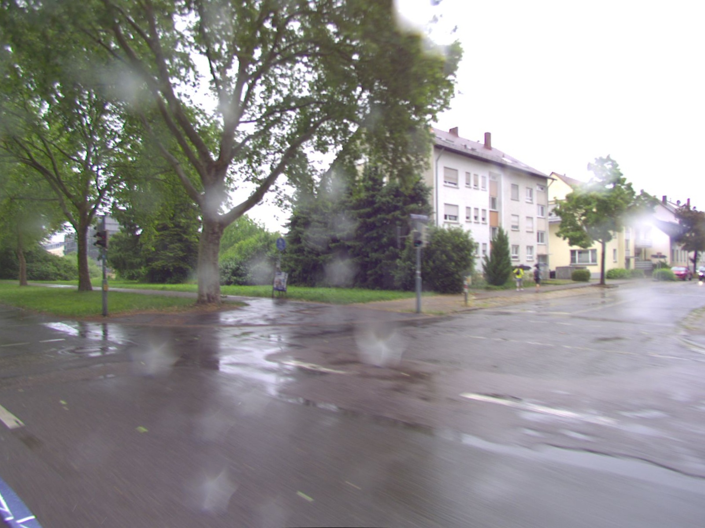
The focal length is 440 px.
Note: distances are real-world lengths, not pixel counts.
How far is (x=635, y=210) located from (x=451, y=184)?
12967 mm

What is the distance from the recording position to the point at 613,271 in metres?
48.4

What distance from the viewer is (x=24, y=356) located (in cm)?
800

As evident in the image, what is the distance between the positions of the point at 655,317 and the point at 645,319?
1.96 ft

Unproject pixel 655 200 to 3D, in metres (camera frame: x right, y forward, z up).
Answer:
(22.24, 32.99, 4.55)

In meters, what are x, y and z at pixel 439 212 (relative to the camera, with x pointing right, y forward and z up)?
(6.49, 33.09, 3.75)

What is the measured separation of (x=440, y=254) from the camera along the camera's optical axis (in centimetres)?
2438

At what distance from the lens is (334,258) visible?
32.0m

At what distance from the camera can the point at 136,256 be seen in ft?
167

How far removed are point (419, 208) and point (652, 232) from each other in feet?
161

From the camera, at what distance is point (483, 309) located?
17754 millimetres

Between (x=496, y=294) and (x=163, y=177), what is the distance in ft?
76.5

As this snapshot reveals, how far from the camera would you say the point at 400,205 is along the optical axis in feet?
93.6

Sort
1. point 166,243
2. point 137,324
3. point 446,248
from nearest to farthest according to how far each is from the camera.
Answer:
1. point 137,324
2. point 446,248
3. point 166,243

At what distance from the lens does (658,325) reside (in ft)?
39.3

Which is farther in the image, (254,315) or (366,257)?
(366,257)

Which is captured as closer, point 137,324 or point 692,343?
point 692,343

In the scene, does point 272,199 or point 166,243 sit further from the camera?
point 166,243

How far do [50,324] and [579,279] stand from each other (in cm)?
3977

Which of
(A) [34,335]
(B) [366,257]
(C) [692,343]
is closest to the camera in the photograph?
(C) [692,343]

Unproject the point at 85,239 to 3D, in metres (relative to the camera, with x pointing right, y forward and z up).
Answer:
(-15.76, 25.39, 1.40)

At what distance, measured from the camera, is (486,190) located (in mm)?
37721

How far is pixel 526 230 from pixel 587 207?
797 cm
